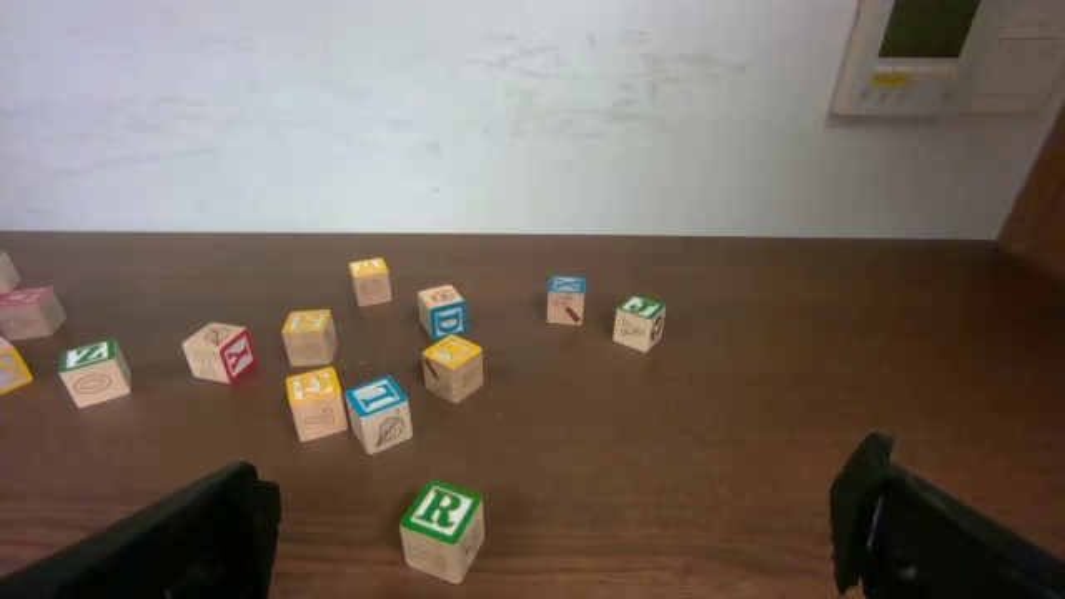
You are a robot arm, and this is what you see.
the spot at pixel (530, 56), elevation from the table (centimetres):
19.1
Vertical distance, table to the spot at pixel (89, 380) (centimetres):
1.9
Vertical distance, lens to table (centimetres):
24.7
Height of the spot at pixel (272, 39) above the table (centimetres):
20.4
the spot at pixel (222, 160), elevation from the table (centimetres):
8.4
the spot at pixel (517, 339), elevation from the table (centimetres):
0.0
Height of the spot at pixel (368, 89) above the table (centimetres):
15.8
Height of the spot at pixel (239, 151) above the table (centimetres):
9.4
